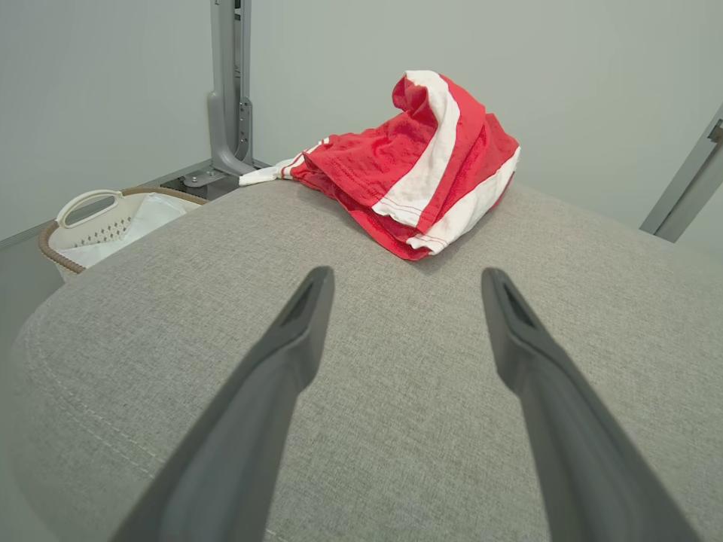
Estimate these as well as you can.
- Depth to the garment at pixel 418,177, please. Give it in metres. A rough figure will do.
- Close to 0.31 m.
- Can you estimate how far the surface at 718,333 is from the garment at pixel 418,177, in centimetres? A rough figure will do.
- They're about 29 cm apart.
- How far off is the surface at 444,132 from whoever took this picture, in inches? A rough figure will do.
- 12 in.
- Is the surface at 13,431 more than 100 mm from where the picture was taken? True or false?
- True
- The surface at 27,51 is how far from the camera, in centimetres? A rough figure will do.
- Roughly 54 cm.
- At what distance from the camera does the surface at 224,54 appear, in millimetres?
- The camera is 839 mm from the surface at 224,54.
